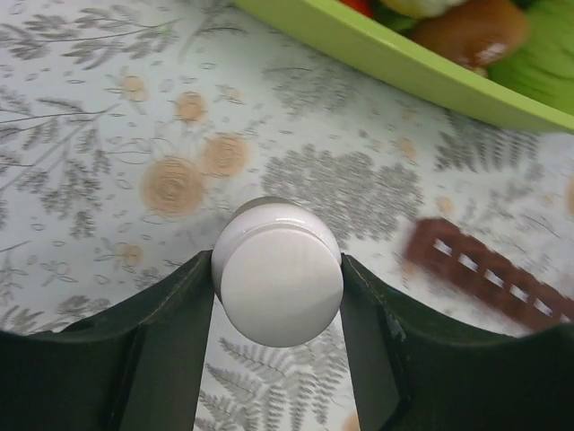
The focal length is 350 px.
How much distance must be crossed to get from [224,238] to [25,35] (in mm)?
197

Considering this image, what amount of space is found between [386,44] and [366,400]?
167mm

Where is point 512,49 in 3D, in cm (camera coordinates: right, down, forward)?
(15.5, -11.2, 23.2)

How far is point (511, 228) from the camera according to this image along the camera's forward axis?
305 millimetres

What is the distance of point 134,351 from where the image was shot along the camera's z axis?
67 mm

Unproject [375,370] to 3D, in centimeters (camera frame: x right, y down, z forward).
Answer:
(2.4, 3.8, 8.9)

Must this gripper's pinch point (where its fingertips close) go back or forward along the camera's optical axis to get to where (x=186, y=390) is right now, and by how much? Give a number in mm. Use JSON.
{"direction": "back", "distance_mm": 46}

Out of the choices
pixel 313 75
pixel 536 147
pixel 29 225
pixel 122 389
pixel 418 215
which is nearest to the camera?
pixel 122 389

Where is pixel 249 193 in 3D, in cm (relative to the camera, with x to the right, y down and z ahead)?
(-2.1, -1.8, 24.7)

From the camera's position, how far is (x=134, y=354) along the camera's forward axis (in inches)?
2.63

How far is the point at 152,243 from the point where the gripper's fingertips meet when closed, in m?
0.117

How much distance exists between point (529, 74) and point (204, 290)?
248mm

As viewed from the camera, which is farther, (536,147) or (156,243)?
(536,147)

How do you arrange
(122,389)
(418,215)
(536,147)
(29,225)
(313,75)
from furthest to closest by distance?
1. (536,147)
2. (418,215)
3. (313,75)
4. (29,225)
5. (122,389)

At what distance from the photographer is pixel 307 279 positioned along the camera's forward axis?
110 mm

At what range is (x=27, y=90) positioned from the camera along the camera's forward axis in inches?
8.32

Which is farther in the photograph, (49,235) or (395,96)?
(395,96)

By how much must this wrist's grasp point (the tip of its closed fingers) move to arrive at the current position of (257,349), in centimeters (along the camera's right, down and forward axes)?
(-1.5, 7.6, 10.3)

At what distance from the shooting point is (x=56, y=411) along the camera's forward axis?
4.9cm

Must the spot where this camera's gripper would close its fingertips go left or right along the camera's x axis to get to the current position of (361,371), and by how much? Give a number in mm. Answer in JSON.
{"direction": "right", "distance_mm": 26}

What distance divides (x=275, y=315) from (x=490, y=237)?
0.861 feet

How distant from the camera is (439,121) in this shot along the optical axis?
283 millimetres

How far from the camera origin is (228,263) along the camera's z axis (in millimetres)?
108

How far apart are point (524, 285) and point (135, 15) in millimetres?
349

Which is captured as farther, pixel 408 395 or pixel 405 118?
pixel 405 118

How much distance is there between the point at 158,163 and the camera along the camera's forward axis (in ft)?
0.759

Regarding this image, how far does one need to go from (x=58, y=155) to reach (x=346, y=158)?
19.4cm
